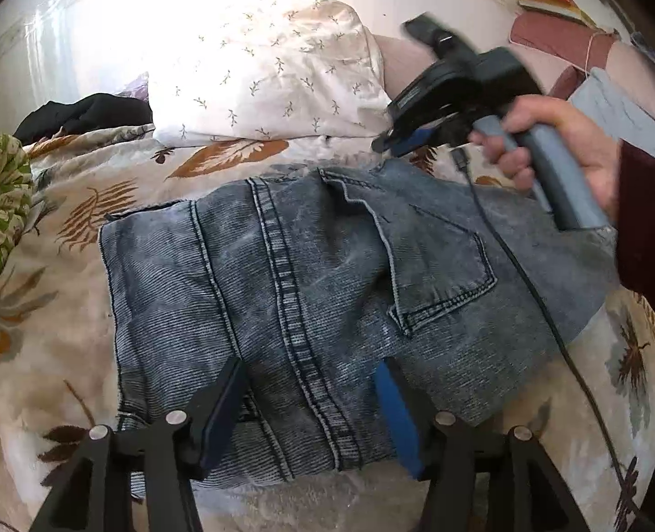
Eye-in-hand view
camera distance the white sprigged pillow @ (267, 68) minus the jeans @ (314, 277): 17.7 cm
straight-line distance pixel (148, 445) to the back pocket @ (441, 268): 15.7 cm
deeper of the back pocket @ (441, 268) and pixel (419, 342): The back pocket @ (441, 268)
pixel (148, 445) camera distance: 5.1 cm
